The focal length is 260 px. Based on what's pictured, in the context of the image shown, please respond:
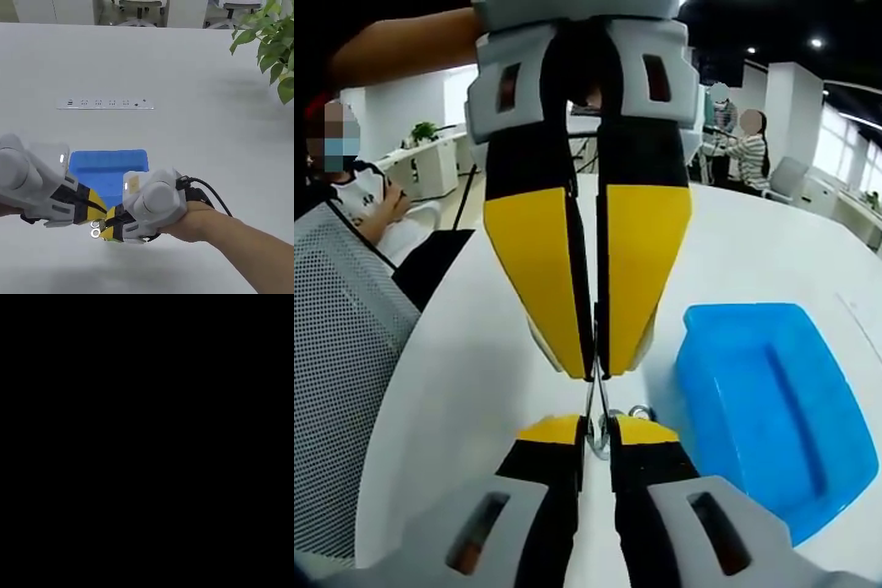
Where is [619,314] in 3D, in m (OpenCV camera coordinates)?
(0.007, 0.005, 0.060)

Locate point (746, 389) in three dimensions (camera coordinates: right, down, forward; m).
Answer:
(0.126, 0.077, 0.169)

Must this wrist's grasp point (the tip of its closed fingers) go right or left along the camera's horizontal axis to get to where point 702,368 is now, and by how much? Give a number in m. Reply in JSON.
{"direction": "right", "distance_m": 0.059}

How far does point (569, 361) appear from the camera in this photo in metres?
0.062

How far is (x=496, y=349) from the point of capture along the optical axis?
0.660 feet

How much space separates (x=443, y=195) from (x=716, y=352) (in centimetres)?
336.8

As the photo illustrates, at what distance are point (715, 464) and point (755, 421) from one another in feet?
0.209

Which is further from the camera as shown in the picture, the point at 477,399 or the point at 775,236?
the point at 775,236

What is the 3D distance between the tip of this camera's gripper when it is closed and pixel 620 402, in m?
0.048

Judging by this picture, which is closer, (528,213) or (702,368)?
(528,213)

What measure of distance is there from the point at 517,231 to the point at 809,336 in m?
0.226

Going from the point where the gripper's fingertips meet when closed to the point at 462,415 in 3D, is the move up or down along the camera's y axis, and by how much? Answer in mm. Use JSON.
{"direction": "down", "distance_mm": 21}

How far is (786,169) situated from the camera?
1486 millimetres

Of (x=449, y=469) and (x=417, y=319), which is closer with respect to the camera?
(x=449, y=469)

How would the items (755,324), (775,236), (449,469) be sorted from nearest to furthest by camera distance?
(449,469) < (755,324) < (775,236)

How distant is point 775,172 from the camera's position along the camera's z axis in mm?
1511

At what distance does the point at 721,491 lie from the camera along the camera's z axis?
4.6 cm

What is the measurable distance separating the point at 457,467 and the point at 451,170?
347.6 centimetres

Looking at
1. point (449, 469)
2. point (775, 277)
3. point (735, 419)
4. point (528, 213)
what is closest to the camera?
point (528, 213)

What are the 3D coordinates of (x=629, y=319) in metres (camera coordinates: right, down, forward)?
(0.010, 0.006, 0.060)

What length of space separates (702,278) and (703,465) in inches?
8.42

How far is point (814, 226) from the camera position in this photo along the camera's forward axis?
1.657ft

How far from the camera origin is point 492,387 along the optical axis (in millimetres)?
174

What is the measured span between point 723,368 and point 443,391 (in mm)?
224

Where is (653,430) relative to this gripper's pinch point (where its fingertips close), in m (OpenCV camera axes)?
(0.015, -0.012, -0.035)

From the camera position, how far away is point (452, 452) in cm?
13.1

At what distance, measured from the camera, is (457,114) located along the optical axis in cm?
310.9
